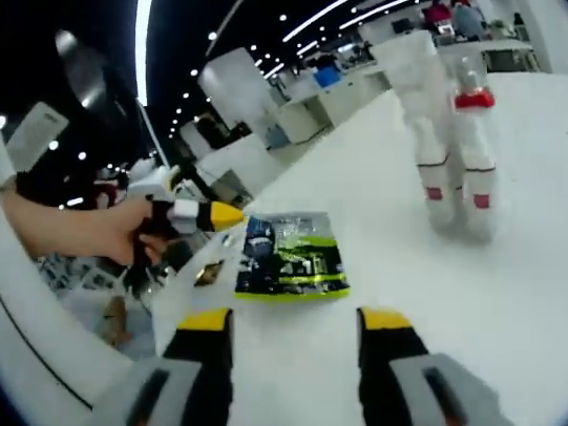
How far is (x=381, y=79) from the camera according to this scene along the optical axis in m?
2.096

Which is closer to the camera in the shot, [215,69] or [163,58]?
[163,58]

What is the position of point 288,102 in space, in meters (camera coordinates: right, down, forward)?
(0.052, -1.825, 3.300)

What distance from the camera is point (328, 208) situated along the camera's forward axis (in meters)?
0.353

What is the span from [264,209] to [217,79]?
4.354 metres

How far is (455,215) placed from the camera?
164mm

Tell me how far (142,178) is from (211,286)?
0.206m

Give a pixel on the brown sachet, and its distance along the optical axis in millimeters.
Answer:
(206, 272), 389 millimeters

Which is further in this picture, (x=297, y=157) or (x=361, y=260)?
(x=297, y=157)

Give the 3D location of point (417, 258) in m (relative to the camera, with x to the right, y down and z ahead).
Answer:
(0.132, 0.046, 0.187)

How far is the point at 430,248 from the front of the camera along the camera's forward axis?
18.5cm

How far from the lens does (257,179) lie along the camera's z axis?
6.721 ft

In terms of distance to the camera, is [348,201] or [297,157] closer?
[348,201]

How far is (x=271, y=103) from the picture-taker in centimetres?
399.3

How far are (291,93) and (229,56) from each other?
1.952 m

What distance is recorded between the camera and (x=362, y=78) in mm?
1995

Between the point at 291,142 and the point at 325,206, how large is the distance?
363.9 centimetres

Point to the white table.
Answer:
[546, 269]

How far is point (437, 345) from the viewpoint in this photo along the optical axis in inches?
4.36
